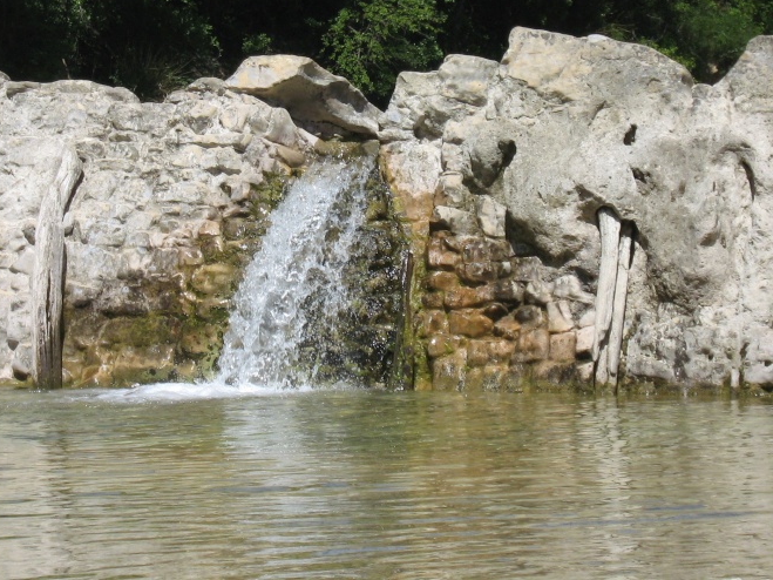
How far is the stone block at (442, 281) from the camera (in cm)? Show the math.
Endpoints: (426, 279), (459, 282)
Actual span ~ 22.6 cm
Span in the image = sqrt((459 - 426)**2 + (282 - 279)**2) = 33 px
Focal length ~ 2530 px
Depth = focal length * actual span / span in the image = 2530 * 22.6 / 33 = 1732.7 cm
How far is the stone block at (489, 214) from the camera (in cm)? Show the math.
Endpoints: (489, 195), (489, 236)
Actual span ~ 28.8 cm
Span in the image = 236 - 195 = 41 px
Depth = focal length * actual span / span in the image = 2530 * 28.8 / 41 = 1777.2 cm
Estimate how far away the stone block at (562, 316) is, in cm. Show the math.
Endpoints: (560, 300), (560, 332)
Actual span ~ 21.5 cm
Span in the image = 332 - 300 = 32 px
Depth = focal length * actual span / span in the image = 2530 * 21.5 / 32 = 1699.8 cm
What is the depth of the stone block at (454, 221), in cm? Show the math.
Endpoints: (432, 215), (477, 228)
Actual span ~ 33.7 cm
Span in the image = sqrt((477 - 432)**2 + (228 - 215)**2) = 47 px
Depth = focal length * actual span / span in the image = 2530 * 33.7 / 47 = 1814.1 cm
